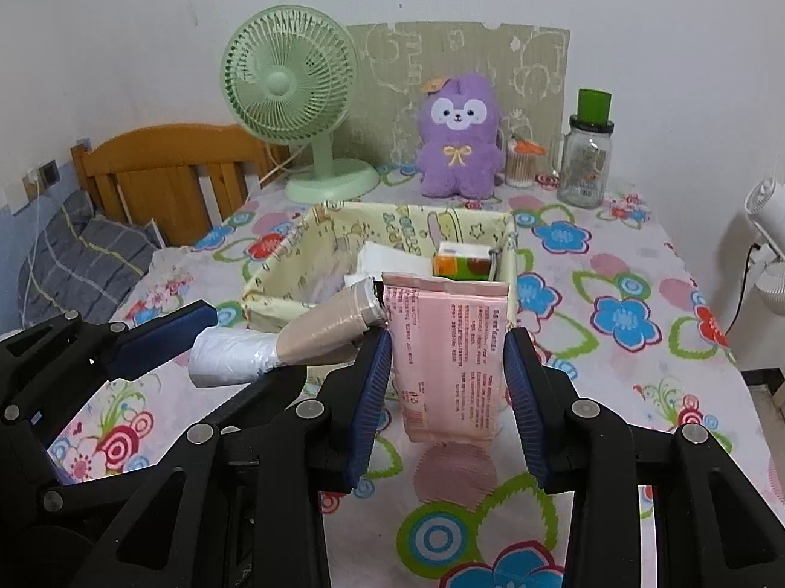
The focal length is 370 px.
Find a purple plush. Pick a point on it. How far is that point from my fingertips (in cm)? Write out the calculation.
Where the fingertips would meet: pixel (448, 347), depth ≈ 12.9 cm
Purple plush: pixel (461, 139), depth ≈ 56.9 cm
Ahead = object depth - fingertip depth = 56.9 - 12.9 = 44.0 cm
Right of the fingertips ≈ 2.4 cm
Down from the fingertips ≈ -20.2 cm
Straight-line distance = √(ahead² + right² + down²) = √(44.0² + 2.4² + (-20.2)²) = 48.5 cm
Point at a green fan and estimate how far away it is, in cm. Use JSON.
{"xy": [292, 85], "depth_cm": 44.4}
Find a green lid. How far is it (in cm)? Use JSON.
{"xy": [594, 105], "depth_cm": 49.6}
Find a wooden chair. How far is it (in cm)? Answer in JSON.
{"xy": [165, 169], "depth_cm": 77.1}
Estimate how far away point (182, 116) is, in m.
0.711
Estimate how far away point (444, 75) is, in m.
0.631
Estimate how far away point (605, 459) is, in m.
0.060
